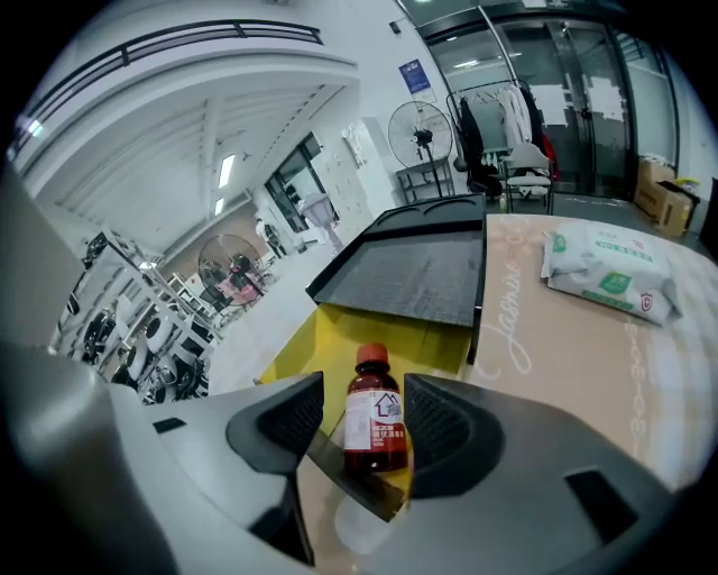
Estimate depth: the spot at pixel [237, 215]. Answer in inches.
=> About 201.1 in.
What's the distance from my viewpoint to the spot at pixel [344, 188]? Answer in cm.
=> About 294.0 cm.
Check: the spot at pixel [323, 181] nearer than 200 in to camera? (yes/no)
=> Yes.
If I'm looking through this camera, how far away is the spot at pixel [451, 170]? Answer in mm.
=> About 2161 mm.
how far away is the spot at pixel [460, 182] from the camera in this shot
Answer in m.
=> About 2.219 m.
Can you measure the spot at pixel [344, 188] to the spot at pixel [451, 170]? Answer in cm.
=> About 189.6 cm.
